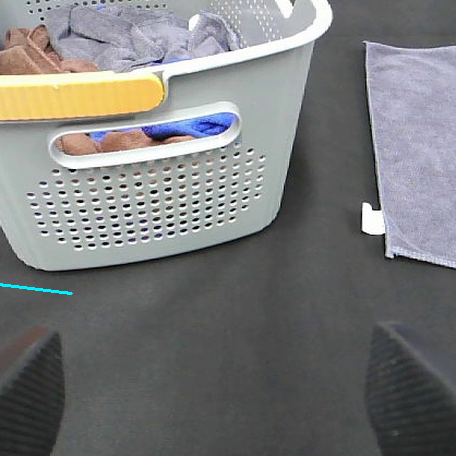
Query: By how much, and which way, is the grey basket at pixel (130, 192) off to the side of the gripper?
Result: 5.5cm left to line up with the grey basket at pixel (130, 192).
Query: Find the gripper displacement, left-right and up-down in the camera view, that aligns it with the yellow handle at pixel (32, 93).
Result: The offset is 9.5cm left and 3.3cm up.
